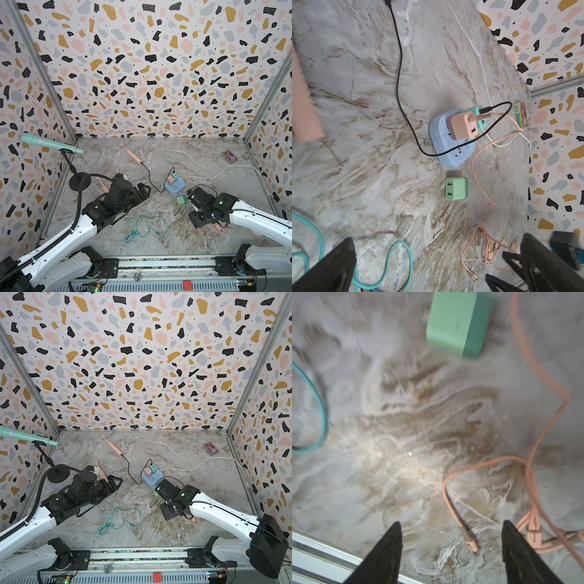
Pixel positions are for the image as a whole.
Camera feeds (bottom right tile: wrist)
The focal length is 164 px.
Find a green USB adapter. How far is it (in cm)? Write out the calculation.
Position in the image: (456, 323)
Edges: (429, 314), (487, 328)
Size in the image = sqrt((487 - 429)^2 + (328 - 314)^2) = 60 px
Real size: about 4.5 cm
Distance = focal length * real size / size in the image = 164 * 4.5 / 60 = 12.3 cm
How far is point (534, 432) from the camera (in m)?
0.168
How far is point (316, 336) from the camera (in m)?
0.145
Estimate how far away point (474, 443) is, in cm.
16.7
